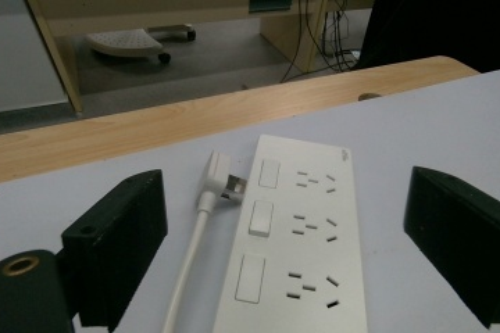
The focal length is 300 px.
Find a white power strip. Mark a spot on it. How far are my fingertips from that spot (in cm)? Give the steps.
Where the fingertips would meet: at (280, 186), depth ≈ 11.4 cm
White power strip: at (293, 290), depth ≈ 17.9 cm
Forward = object depth − fingertip depth = 17.9 − 11.4 = 6.5 cm
Right of the fingertips ≈ 1.4 cm
Down from the fingertips ≈ 6.6 cm
Total distance = √(forward² + right² + down²) = √(6.5² + 1.4² + 6.6²) = 9.4 cm
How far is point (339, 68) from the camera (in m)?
1.62
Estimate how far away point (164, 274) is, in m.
0.20
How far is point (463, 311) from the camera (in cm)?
20.2
